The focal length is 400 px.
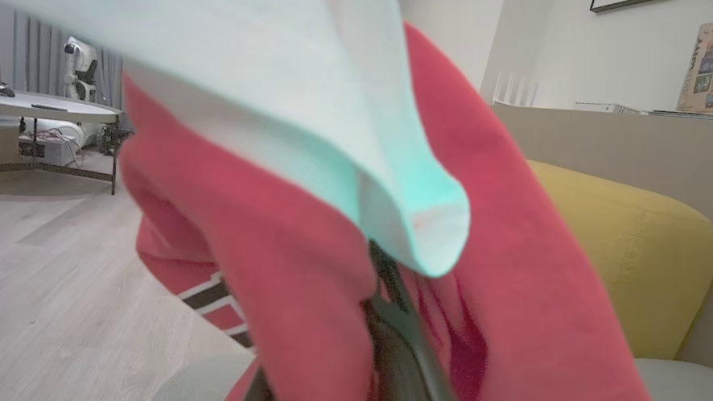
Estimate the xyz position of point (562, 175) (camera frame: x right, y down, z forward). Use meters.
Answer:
(0.574, -0.070, 1.125)

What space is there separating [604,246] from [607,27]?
134.0cm

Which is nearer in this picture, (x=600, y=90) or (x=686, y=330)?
(x=686, y=330)

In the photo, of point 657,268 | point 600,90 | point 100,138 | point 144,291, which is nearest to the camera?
point 657,268

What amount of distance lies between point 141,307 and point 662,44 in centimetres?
205.4

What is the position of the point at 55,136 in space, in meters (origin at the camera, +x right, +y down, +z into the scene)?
(-1.939, -0.411, 2.505)

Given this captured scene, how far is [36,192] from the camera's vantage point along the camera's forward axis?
1984mm

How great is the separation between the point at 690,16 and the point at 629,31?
24.5 centimetres

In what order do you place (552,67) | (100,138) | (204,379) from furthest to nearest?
(100,138)
(552,67)
(204,379)

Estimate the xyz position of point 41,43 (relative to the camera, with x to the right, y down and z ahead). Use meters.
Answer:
(-2.348, -1.173, 2.857)

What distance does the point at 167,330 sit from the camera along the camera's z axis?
116.0 cm

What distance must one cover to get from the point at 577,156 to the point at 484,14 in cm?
119.2

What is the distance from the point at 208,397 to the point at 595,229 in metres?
0.850

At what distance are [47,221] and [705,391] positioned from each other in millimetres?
2215

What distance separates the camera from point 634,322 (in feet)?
2.828

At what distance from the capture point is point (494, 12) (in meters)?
2.085

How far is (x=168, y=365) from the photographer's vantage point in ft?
3.342

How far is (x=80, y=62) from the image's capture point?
2824 millimetres

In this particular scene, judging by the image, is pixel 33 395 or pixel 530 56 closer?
pixel 33 395

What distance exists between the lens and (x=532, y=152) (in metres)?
1.575

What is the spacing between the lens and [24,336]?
1.008 meters

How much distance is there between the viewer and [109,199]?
2.108 m

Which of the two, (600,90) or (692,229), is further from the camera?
(600,90)
